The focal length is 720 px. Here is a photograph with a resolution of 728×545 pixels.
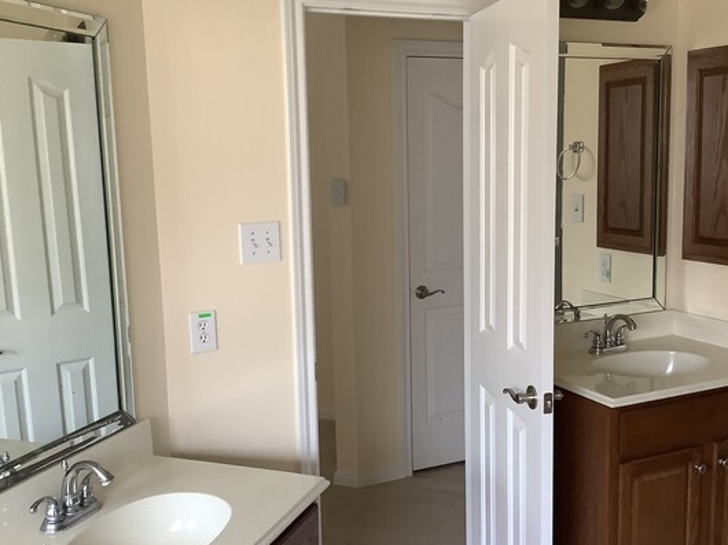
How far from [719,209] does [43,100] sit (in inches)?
87.9

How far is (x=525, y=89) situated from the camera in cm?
201

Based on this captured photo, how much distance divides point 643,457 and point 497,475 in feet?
1.54

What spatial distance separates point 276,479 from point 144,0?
1321 mm

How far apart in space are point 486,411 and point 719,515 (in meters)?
0.82

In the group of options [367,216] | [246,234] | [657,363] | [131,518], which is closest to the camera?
[131,518]

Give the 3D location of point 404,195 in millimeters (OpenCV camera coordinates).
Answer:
(200, -378, 3555)

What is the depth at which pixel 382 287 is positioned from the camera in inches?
141

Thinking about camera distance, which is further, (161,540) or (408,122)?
(408,122)

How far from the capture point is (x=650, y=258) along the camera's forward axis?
2825mm

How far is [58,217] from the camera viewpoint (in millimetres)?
1782

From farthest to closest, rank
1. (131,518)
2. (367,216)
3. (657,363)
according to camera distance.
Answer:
(367,216) > (657,363) > (131,518)

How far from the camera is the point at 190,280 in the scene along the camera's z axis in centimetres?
210

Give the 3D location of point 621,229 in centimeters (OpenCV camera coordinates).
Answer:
(100, -17, 280)

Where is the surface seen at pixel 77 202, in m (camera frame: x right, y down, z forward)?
(-0.72, -0.18, 1.83)

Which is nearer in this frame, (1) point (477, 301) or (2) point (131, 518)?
(2) point (131, 518)

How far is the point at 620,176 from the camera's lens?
2766mm

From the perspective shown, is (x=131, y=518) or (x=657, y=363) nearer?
(x=131, y=518)

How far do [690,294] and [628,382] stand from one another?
0.74 meters

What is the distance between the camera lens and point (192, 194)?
2.07m

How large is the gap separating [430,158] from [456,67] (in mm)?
479

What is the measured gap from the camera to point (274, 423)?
7.35 feet

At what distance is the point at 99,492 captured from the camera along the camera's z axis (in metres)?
1.80
